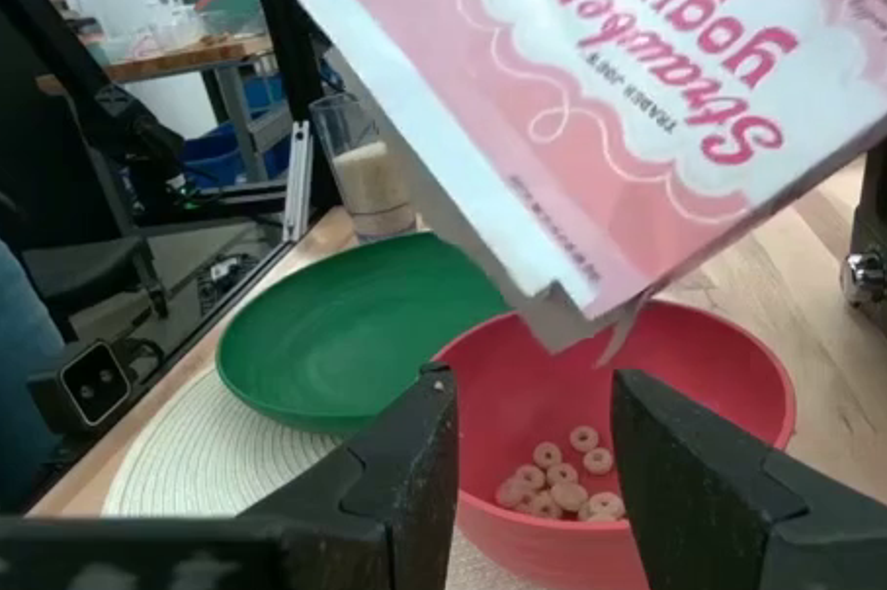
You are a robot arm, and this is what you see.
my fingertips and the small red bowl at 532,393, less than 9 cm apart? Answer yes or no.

No

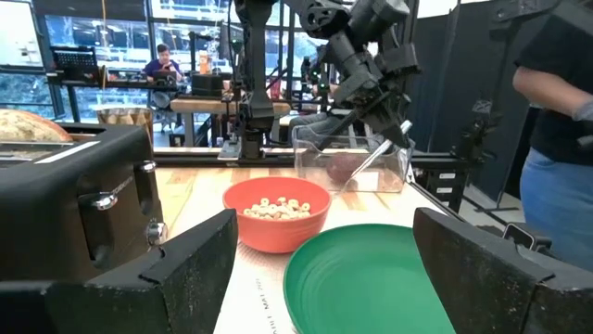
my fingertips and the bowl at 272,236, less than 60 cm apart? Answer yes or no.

Yes

